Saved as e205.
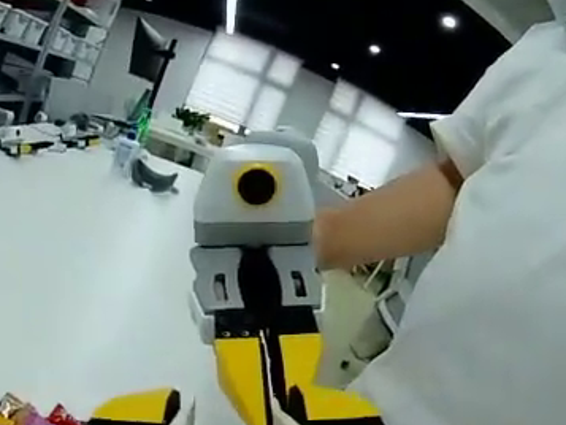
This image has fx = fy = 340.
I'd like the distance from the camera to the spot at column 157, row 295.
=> I'd estimate 56 cm.
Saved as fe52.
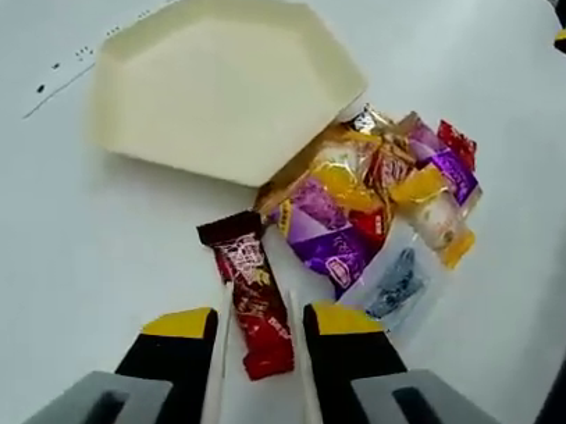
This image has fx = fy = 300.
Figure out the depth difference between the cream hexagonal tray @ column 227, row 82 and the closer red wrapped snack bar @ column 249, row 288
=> I'd say 6 cm.
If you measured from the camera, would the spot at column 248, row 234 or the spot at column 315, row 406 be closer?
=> I'd say the spot at column 315, row 406.
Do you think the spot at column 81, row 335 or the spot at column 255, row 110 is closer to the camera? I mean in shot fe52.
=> The spot at column 81, row 335 is closer.
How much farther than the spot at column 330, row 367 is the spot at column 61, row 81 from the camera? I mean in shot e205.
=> Just about 61 cm.
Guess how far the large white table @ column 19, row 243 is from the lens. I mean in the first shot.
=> About 48 cm from the camera.
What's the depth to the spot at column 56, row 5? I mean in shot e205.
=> About 234 cm from the camera.
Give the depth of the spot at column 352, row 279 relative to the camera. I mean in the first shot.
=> 376 cm from the camera.
